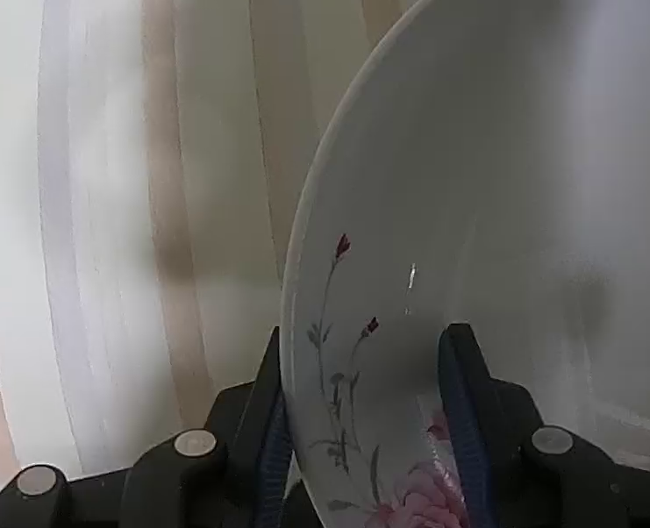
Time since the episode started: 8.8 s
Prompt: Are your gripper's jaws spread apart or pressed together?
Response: The jaws are spread apart, with the dish's rim between them.

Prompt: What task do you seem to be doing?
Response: gripping a floral dish

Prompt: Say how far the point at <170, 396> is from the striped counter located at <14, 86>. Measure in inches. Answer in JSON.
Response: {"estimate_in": 5.5}

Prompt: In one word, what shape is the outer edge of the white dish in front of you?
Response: curved

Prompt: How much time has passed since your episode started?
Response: 8.8 seconds

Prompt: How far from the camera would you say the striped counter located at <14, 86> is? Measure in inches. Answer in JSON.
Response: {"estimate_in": 7.4}

